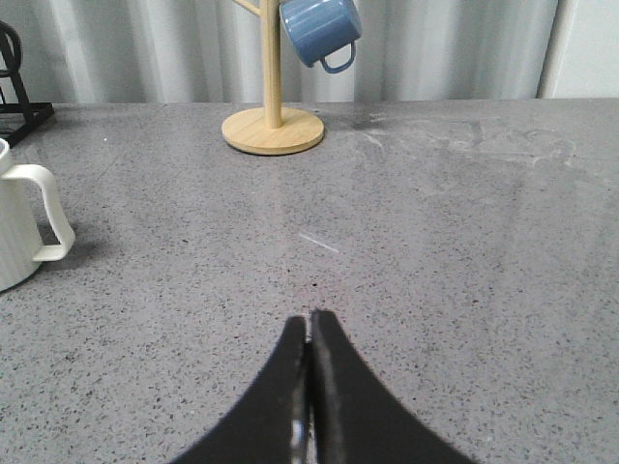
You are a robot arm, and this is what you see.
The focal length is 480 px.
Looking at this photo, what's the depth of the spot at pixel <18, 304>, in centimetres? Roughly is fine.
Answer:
34 centimetres from the camera.
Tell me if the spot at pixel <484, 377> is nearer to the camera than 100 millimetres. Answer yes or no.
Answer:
No
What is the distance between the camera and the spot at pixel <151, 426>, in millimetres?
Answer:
Depth: 260 millimetres.
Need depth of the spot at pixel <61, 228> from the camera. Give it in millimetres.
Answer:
361 millimetres from the camera.
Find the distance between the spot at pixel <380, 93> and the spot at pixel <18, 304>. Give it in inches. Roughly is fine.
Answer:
The distance is about 22 inches.
